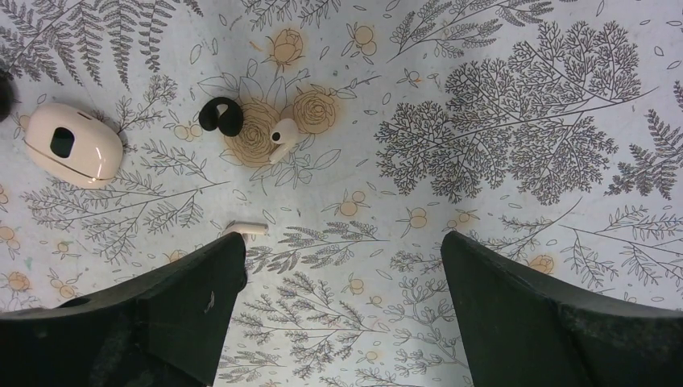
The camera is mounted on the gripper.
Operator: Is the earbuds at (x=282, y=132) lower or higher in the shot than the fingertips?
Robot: The earbuds at (x=282, y=132) is higher in the shot.
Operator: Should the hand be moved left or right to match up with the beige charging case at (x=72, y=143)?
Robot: Left.
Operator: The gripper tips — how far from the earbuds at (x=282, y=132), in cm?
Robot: 8.5 centimetres away.
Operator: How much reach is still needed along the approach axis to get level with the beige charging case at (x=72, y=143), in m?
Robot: It's 0.075 metres.
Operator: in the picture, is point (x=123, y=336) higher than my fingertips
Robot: No.
